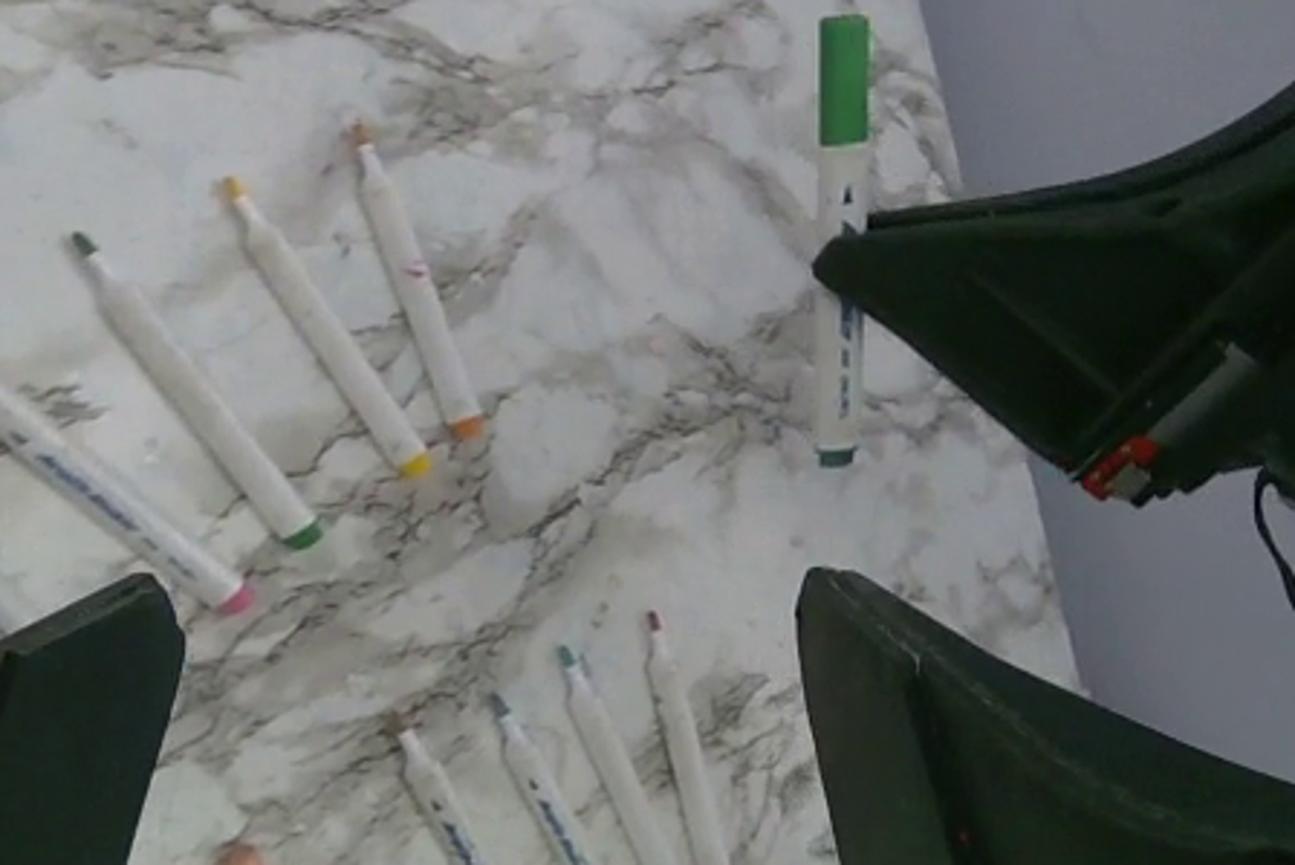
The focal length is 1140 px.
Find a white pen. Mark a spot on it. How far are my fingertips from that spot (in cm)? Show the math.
Where the fingertips would meet: at (484, 596), depth ≈ 14.9 cm
White pen: at (302, 302), depth ≈ 35.8 cm
Ahead = object depth - fingertip depth = 35.8 - 14.9 = 20.9 cm
Right of the fingertips ≈ -6.8 cm
Down from the fingertips ≈ -6.7 cm
Distance = √(ahead² + right² + down²) = √(20.9² + (-6.8)² + (-6.7)²) = 23.0 cm
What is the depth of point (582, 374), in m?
0.447
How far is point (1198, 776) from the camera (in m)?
0.079
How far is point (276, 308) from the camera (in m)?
0.360
